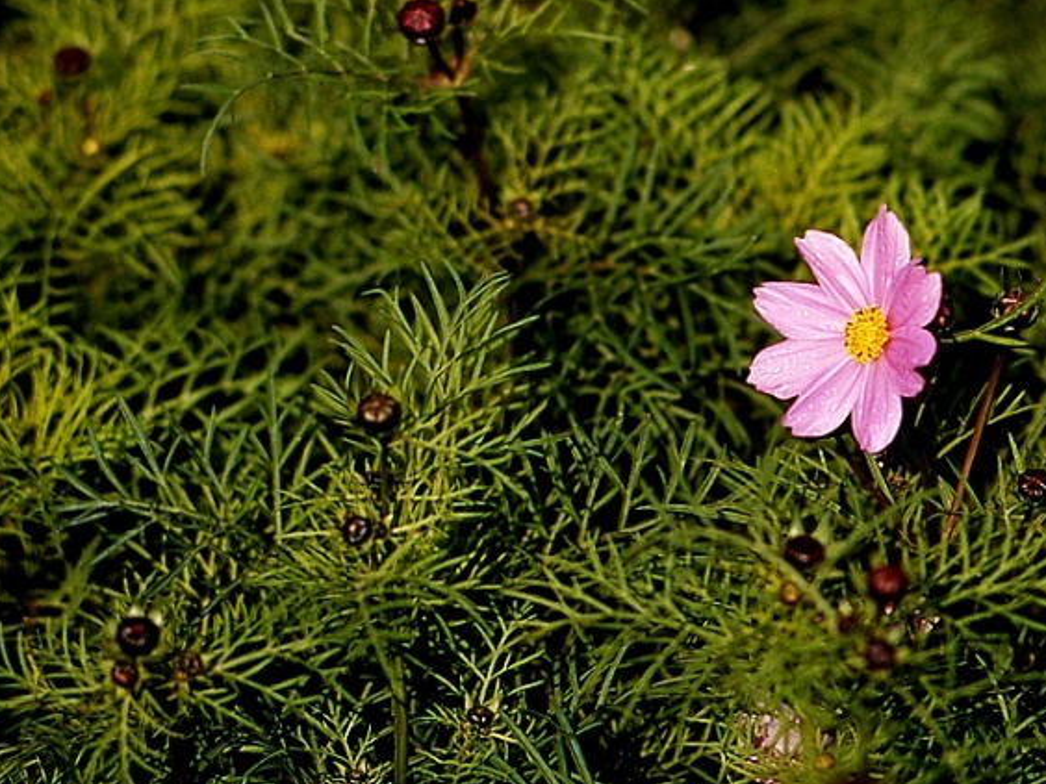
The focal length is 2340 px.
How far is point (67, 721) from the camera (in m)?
0.764
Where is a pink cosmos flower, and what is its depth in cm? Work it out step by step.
Pixel: (850, 334)
Opposite edges: (818, 436), (887, 210)
Size in pixels = sqrt((887 - 818)^2 + (436 - 210)^2) = 236 px
True size: about 7.4 cm
Depth = focal length * true size / size in pixels = 2340 * 7.4 / 236 = 73.4 cm
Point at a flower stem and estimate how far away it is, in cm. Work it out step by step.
Pixel: (974, 443)
Opposite edges: (944, 540), (1000, 351)
Size in pixels = sqrt((1000 - 944)^2 + (540 - 351)^2) = 197 px
True size: about 6.0 cm
Depth = focal length * true size / size in pixels = 2340 * 6.0 / 197 = 71.3 cm
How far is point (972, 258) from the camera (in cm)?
83.4
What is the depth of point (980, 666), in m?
0.741
